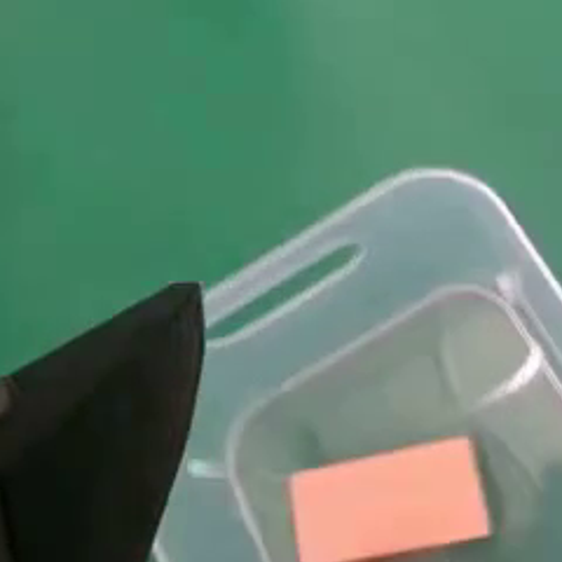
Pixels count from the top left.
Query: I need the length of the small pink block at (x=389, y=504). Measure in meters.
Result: About 0.060 m.
